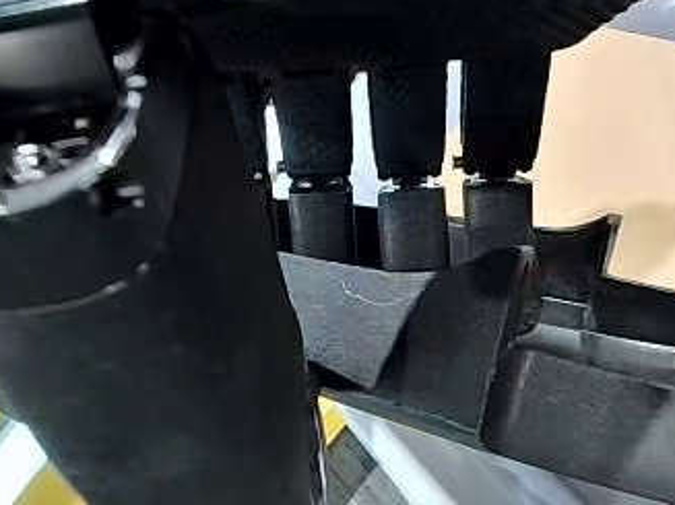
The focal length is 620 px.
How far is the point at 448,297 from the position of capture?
10.8 centimetres

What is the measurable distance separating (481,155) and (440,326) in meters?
0.037

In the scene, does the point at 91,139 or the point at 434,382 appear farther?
the point at 434,382

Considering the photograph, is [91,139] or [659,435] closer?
[91,139]

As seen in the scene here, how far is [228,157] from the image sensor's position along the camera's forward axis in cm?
6.0

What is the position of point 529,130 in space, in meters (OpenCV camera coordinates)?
(0.037, -0.023, 0.121)

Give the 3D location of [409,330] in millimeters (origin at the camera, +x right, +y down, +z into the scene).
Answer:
(12, 13, 106)

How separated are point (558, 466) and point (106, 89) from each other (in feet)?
0.289

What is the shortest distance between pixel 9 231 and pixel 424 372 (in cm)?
7.2

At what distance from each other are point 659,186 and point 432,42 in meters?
0.410

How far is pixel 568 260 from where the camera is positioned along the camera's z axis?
0.451 feet

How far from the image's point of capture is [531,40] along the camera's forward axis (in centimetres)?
7.2

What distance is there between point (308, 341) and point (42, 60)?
2.63 inches

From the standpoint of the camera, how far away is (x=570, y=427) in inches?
3.94

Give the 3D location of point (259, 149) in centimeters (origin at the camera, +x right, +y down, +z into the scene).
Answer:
(-1.2, -1.6, 9.5)

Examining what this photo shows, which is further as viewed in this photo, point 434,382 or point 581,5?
point 434,382

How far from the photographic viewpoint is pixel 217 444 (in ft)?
0.215

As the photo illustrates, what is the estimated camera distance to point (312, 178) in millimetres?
125

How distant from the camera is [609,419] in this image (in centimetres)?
9.9

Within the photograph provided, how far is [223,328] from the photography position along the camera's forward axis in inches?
2.38
